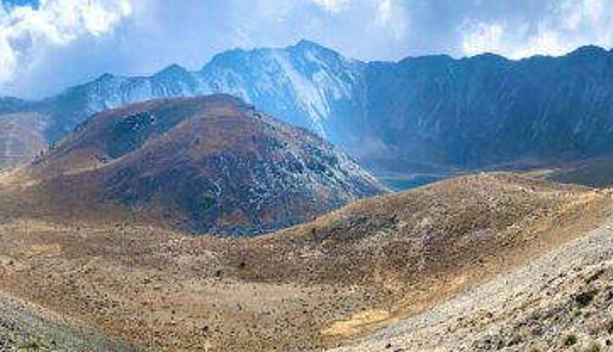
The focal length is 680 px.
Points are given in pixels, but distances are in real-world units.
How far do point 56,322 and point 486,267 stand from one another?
36.2 meters

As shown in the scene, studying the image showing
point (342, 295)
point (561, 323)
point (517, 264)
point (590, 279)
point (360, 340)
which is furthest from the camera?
point (342, 295)

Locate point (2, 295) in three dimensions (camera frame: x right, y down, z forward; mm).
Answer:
(-18359, 7192, 41027)

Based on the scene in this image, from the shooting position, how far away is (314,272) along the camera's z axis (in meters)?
72.9

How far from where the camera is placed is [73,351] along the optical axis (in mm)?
30679

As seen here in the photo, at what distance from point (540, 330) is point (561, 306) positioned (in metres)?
1.89

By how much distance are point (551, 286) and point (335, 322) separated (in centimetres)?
2200

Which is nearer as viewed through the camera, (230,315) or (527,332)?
(527,332)

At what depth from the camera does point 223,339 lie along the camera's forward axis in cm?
4760

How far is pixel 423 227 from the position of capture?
7738cm

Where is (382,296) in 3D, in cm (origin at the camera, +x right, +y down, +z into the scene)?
(696, 1101, 6228)

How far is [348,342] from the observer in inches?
1755

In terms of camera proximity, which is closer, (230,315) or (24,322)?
(24,322)

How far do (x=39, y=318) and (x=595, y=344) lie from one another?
29329 millimetres

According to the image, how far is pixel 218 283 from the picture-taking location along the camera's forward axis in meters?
70.7

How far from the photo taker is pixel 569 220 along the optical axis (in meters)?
60.9

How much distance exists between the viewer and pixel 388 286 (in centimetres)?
6618

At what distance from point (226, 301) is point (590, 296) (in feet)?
133

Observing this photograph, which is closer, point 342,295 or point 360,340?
point 360,340

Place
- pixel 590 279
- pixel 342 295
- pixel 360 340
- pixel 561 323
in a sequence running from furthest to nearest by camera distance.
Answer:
pixel 342 295, pixel 360 340, pixel 590 279, pixel 561 323

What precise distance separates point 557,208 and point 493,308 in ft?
112

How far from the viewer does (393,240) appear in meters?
77.0

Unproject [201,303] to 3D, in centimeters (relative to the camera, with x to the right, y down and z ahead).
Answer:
(-940, 1139, 6081)
